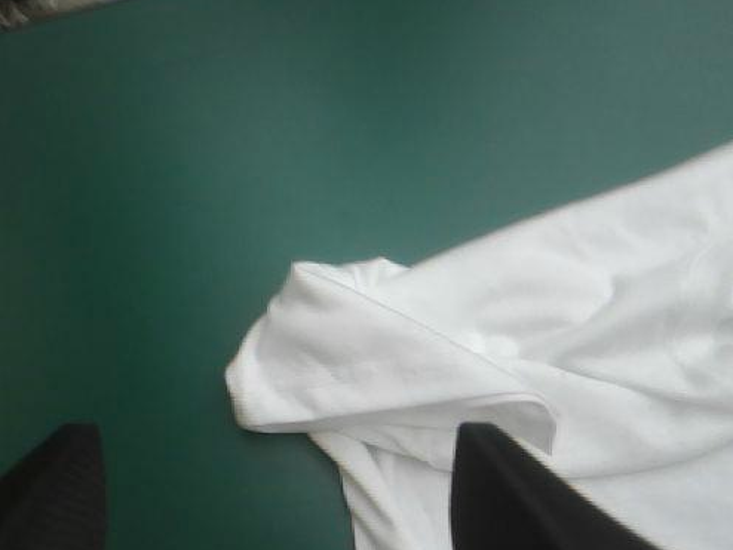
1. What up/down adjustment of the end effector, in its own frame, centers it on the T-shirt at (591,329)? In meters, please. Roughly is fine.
0.08 metres down
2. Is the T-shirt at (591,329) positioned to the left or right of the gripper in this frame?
right
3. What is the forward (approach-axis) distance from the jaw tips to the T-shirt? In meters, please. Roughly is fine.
0.22 metres
